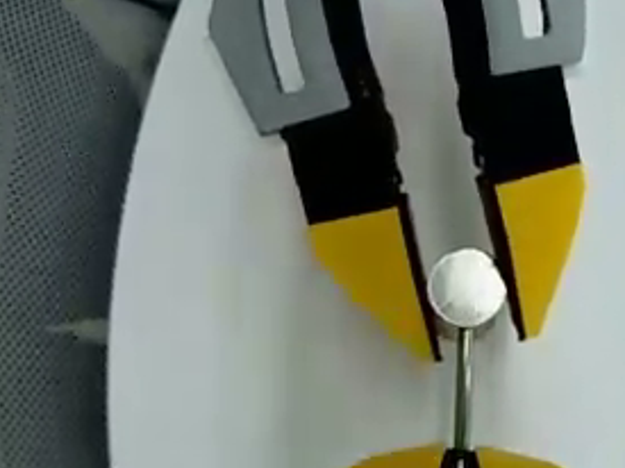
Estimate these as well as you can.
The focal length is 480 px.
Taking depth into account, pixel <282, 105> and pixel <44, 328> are 0.20 m apart.
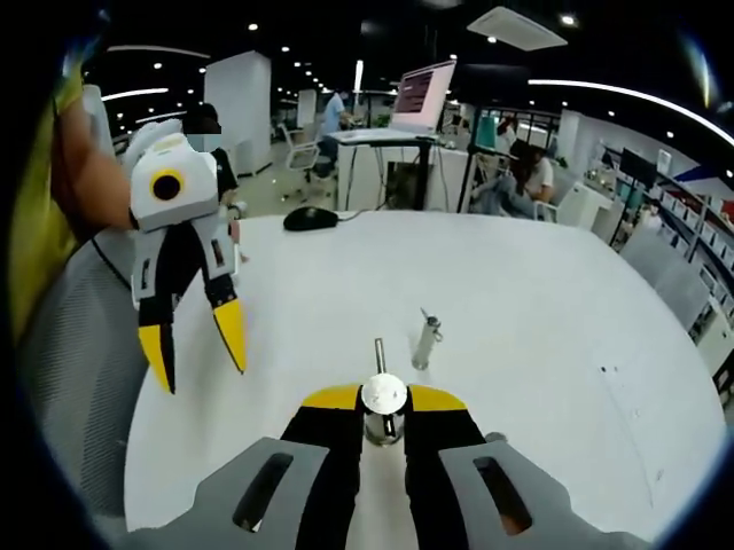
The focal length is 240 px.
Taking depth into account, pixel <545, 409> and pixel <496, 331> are 0.12 m apart.
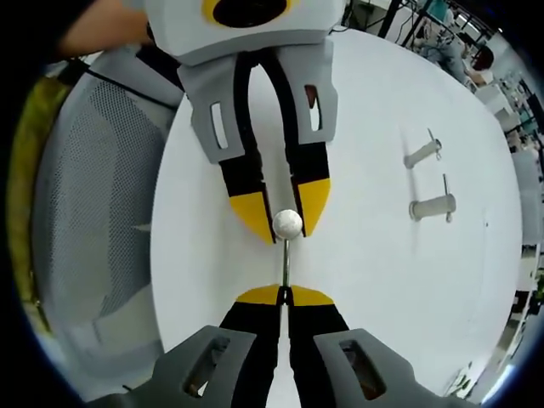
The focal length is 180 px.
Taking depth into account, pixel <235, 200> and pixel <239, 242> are 0.08 m apart.
